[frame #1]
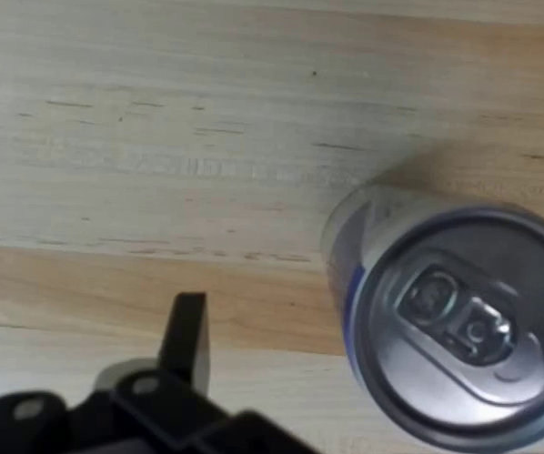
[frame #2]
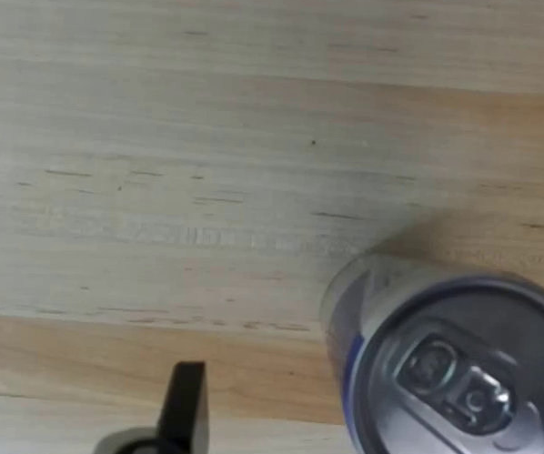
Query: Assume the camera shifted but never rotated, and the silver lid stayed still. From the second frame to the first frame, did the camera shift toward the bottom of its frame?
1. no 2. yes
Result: 2
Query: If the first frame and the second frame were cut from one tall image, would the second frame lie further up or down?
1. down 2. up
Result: 2
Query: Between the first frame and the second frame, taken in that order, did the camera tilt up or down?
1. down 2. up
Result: 2
